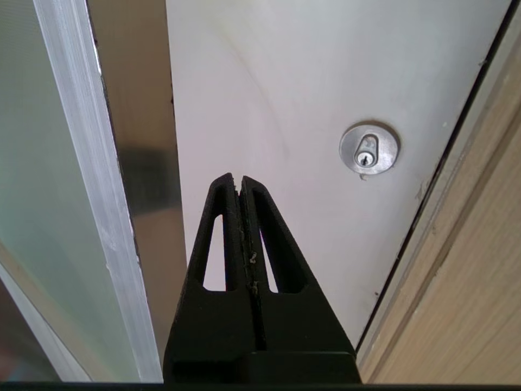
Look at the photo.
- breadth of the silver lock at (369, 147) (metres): 0.05
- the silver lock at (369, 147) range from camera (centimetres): 29
